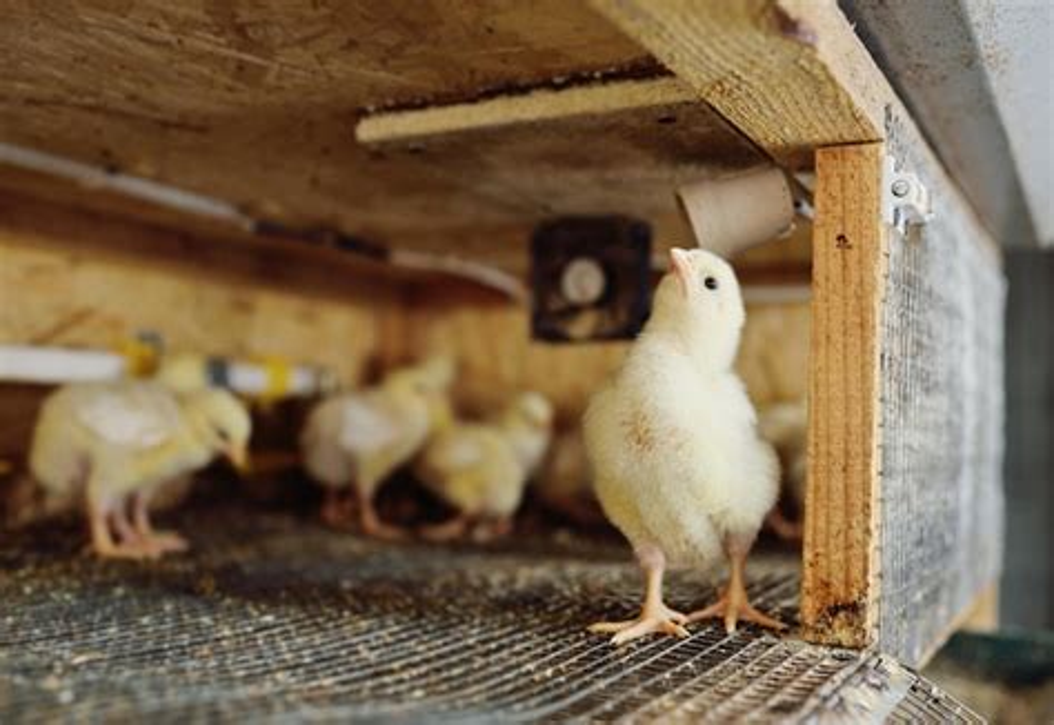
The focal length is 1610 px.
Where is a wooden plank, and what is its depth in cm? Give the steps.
Location: (846, 399)
Opposite edges: (837, 643), (850, 150)
Span in pixels = sqrt((850 - 837)**2 + (643 - 150)**2) = 493 px
Physical span ~ 19.5 cm
Distance = focal length * physical span / span in pixels = 1610 * 19.5 / 493 = 63.7 cm
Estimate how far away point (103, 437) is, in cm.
88.1
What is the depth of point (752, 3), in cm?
53.8
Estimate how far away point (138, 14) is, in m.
0.624
